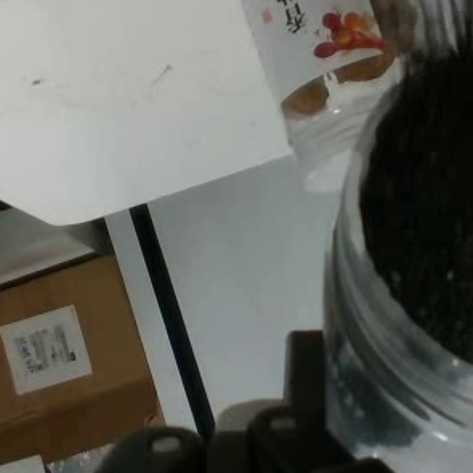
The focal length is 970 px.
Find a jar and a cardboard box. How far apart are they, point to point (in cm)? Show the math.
Jar: pixel (331, 15), depth ~ 33.6 cm
Cardboard box: pixel (50, 351), depth ~ 132.7 cm
Difference across the image ~ 43.3 cm
Depth difference = 132.7 - 33.6 = 99.1 cm
Total distance = sqrt(difference across the image**2 + depth difference**2) = sqrt(43.3**2 + 99.1**2) = 108.1 cm
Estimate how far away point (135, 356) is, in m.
1.319
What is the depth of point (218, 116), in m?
0.634
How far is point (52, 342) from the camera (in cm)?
132.8
